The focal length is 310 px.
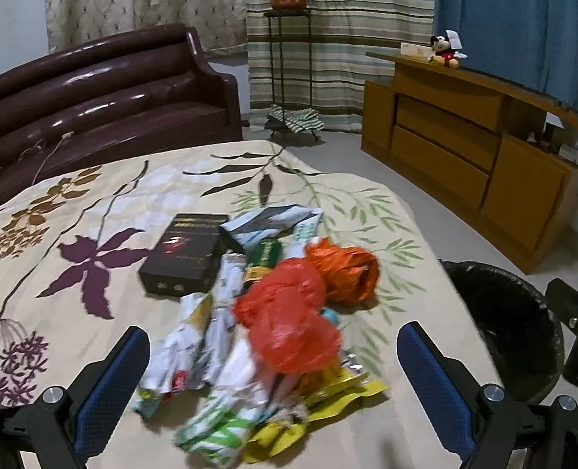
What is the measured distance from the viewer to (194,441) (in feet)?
0.39

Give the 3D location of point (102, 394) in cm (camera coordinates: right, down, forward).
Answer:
(-5.2, 4.5, 6.6)

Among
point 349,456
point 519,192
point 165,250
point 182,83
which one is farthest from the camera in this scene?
point 182,83

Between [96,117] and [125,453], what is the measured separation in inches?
81.83

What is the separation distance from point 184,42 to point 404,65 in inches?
62.13

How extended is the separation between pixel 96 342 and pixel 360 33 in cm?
228.0

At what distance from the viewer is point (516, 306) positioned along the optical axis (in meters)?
0.36

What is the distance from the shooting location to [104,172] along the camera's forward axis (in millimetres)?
468

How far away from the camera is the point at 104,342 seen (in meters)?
0.19

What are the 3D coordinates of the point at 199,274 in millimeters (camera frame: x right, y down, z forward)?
(-65, 29, 215)

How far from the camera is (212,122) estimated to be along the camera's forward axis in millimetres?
1745

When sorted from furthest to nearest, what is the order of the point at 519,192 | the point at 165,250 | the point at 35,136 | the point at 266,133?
the point at 266,133, the point at 35,136, the point at 519,192, the point at 165,250

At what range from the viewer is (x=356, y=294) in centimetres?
21.4

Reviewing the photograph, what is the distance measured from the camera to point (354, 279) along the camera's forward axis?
8.10 inches

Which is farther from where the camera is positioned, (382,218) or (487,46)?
(487,46)

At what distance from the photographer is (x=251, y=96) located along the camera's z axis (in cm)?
226.6

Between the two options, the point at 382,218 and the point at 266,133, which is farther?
the point at 266,133

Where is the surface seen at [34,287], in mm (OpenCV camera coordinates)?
(-250, 50, 222)

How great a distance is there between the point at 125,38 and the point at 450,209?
230.8 cm

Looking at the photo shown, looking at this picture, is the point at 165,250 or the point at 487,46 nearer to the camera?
the point at 165,250

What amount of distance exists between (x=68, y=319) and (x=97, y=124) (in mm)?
1945

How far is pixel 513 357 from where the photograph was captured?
13.88 inches

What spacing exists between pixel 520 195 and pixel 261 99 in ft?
6.27
